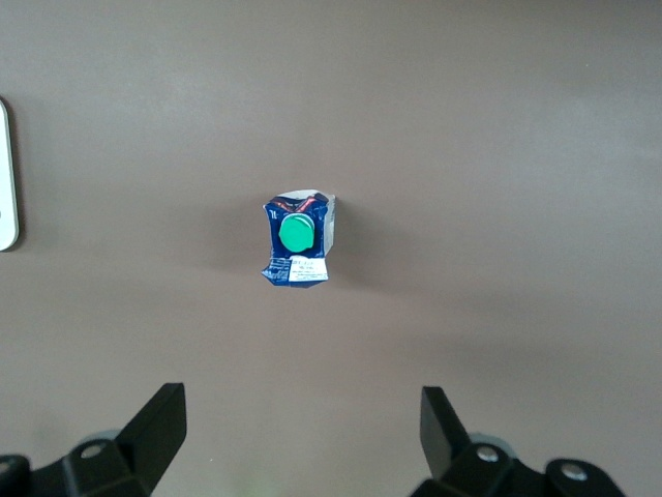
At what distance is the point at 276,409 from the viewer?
603 millimetres

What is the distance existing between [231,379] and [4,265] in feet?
1.203

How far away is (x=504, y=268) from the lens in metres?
0.553

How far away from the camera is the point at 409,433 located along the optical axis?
60.4 centimetres

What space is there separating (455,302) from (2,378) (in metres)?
0.691

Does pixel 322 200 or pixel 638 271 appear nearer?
pixel 322 200

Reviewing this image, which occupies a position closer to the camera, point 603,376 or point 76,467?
point 76,467

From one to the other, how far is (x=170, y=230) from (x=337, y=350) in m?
0.293

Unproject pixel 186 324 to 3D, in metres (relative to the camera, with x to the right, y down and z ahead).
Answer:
(-0.215, 0.109, 0.584)

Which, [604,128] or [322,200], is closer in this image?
[322,200]

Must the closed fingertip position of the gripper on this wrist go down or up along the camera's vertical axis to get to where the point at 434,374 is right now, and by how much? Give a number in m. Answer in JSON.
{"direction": "down", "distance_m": 0.122}

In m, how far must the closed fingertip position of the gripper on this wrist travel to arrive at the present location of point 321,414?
0.478

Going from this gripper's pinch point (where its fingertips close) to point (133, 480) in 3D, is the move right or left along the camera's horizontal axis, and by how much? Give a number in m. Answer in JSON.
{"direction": "left", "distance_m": 0.039}

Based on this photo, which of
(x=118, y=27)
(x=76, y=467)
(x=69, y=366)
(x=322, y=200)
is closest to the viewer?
(x=76, y=467)

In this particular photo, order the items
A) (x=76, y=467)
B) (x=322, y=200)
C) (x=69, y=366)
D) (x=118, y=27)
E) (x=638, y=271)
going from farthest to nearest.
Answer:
(x=69, y=366), (x=638, y=271), (x=118, y=27), (x=322, y=200), (x=76, y=467)

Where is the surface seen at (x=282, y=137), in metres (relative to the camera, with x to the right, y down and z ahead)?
(-0.068, -0.150, 0.531)

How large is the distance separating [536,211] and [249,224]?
0.390 m

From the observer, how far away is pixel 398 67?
1.676 feet

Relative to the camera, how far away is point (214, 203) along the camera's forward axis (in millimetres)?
550

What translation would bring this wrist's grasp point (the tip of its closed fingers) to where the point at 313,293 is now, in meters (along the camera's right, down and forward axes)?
(-0.017, 0.002, 0.405)

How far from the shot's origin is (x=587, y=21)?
0.493 m

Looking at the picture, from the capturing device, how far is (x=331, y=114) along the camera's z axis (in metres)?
0.524

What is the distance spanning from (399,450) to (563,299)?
0.329 meters

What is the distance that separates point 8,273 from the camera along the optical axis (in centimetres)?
57.7

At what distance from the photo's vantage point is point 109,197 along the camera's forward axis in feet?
1.814

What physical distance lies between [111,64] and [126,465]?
563 mm

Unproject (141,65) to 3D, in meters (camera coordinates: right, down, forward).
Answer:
(-0.253, -0.242, 0.520)
